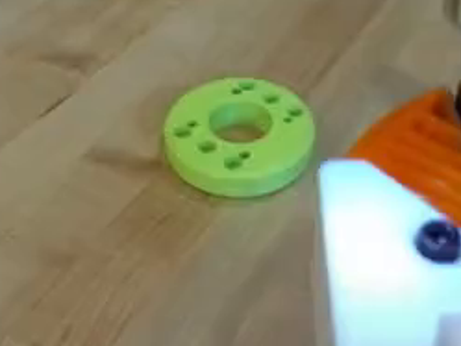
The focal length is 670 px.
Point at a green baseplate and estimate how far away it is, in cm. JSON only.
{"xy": [237, 130], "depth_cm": 41.2}
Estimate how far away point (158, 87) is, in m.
0.448
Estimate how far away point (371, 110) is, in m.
0.443
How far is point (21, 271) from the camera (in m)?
0.329
